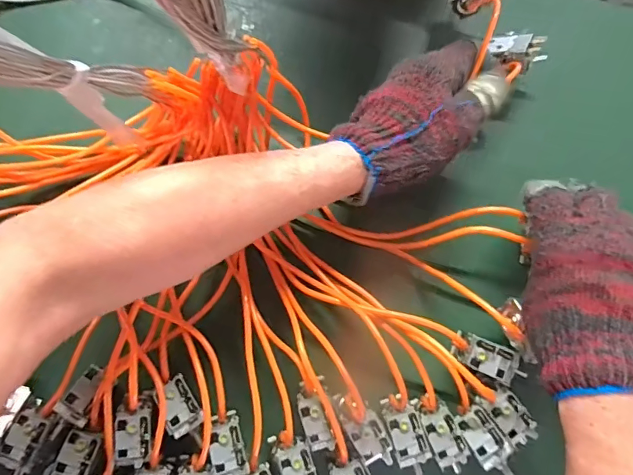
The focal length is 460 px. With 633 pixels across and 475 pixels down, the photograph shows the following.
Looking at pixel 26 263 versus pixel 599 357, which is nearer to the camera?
pixel 26 263

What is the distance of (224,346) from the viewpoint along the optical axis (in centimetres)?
39.8

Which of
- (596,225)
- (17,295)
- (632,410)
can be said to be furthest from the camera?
(596,225)

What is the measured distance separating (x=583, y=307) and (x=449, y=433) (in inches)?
5.02

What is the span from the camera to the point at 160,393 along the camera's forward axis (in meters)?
0.330

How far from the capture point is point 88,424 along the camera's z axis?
330mm

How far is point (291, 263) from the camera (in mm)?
372

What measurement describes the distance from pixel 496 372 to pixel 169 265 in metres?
0.246

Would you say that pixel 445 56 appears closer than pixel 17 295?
No

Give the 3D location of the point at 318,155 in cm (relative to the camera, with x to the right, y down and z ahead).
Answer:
(0.1, -5.6, 31.3)

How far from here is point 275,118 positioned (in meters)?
0.401

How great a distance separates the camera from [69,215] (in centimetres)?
24.9

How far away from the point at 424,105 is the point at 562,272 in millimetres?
144

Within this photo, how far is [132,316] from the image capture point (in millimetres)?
338

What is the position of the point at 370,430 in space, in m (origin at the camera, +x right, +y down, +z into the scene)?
(0.038, 0.135, 0.322)

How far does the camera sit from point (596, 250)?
28.9cm

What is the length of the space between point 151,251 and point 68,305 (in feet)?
0.168

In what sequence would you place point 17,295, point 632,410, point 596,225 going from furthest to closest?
point 596,225 → point 632,410 → point 17,295

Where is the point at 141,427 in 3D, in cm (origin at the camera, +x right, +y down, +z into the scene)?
(-12.4, 13.3, 32.4)

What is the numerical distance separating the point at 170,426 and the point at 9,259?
16.6 cm

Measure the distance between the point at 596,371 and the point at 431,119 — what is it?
0.188 meters

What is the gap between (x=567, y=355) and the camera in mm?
282
